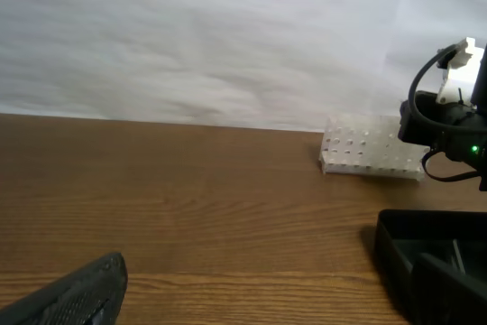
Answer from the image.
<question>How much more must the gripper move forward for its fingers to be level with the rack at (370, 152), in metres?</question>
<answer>Roughly 0.384 m.</answer>
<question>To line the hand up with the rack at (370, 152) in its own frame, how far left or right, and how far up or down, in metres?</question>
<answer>To center the rack at (370, 152) on the tool axis, the gripper moves 0.149 m to the right and 0.128 m down.</answer>
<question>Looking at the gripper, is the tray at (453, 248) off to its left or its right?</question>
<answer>Confirmed: right.</answer>
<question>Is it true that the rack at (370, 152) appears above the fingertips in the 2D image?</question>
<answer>Yes.</answer>
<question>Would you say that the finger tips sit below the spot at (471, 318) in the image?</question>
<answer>No.</answer>
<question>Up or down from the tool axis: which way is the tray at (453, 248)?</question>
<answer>In the end effector's frame, the vertical direction toward the tray at (453, 248) is down.</answer>
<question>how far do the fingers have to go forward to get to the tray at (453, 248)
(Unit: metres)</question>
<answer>Looks like 0.220 m.</answer>
